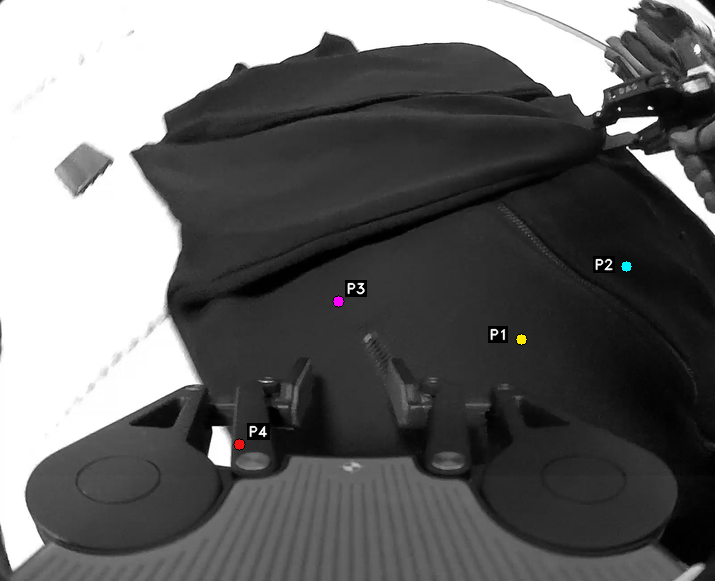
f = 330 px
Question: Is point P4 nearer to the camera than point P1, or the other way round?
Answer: Point P4.

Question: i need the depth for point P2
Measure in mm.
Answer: 210 mm.

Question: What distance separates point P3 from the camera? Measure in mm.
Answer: 218 mm.

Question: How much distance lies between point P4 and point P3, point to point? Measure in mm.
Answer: 149 mm.

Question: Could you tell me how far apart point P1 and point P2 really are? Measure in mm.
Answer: 121 mm.

